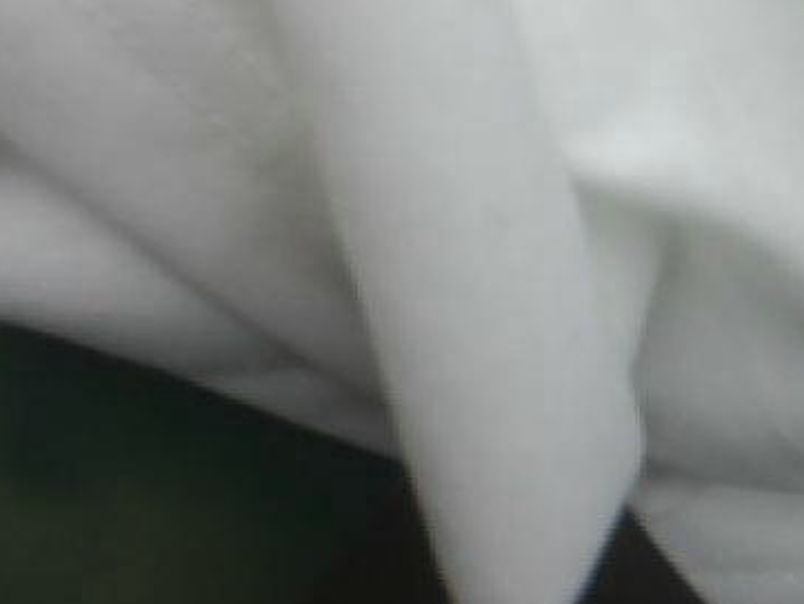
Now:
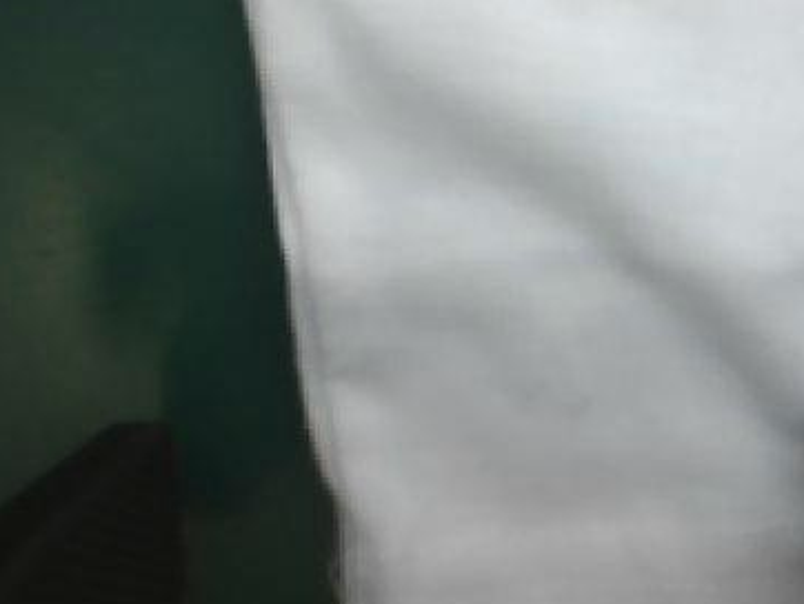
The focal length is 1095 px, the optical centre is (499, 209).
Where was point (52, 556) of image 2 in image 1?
on the gripper
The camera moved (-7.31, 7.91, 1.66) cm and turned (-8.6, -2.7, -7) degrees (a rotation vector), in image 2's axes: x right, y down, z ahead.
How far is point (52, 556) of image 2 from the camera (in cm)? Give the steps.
Match in image 1: it moves with the camera, so can't triangulate
Estimated depth: about 9.0 cm
